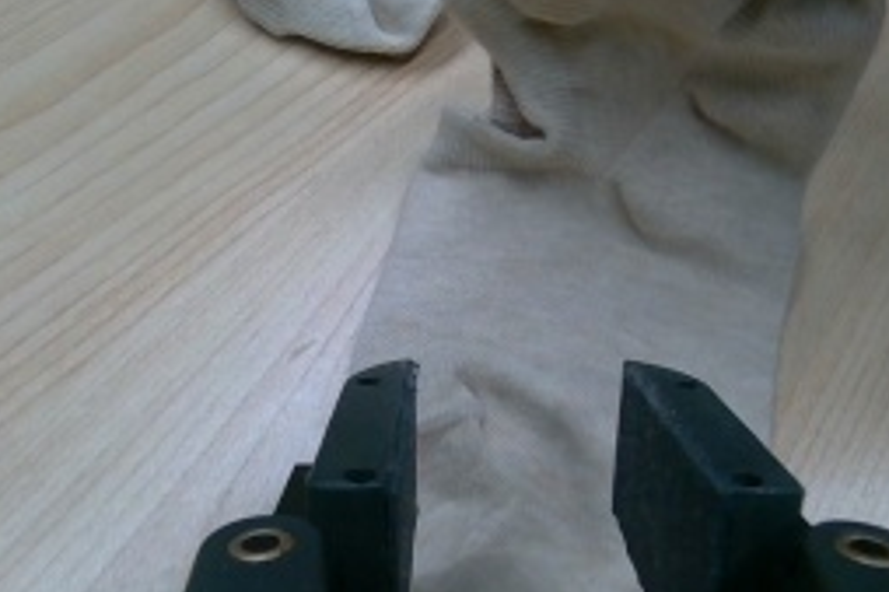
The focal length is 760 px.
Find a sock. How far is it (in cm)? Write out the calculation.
Position in the image: (596, 250)
Edge pixels: (398, 234), (776, 338)
Apparent size = √((776 - 398)² + (338 - 234)²) = 392 px
True size ≈ 8.3 cm
Depth = focal length × true size / apparent size = 760 × 8.3 / 392 = 16.1 cm
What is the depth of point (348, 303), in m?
0.160
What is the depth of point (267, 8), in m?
0.196
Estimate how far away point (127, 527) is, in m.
0.133
